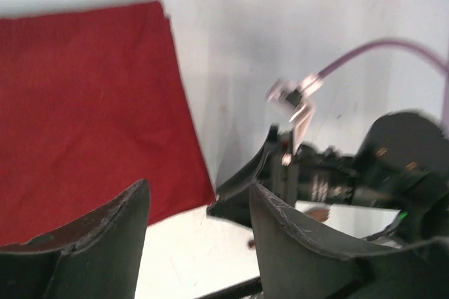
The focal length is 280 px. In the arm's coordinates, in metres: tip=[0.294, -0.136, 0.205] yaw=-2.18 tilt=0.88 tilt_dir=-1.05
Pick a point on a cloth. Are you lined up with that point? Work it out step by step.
Cloth: pixel (60, 119)
Spot straight below the gripper: (124, 155)
Offset right in the picture ≈ -0.064 m
Offset up in the picture ≈ 0.039 m
Picture right, in the arm's axes = (cos(yaw), sin(yaw)) = (cos(-2.18), sin(-2.18)) = (-0.572, -0.820)
Picture up, in the arm's axes = (-sin(yaw), cos(yaw)) = (0.820, -0.572)
Move = offset right × picture right + offset up × picture up = -0.064 × (-0.572, -0.820) + 0.039 × (0.820, -0.572) = (0.069, 0.030) m
New position = tip + move = (0.294, -0.136) + (0.069, 0.030) = (0.363, -0.106) m
Length of the move = √(0.069² + 0.030²) = 0.075 m
Lined up (within 0.02 m)? 0.075 ≥ 0.02, so no
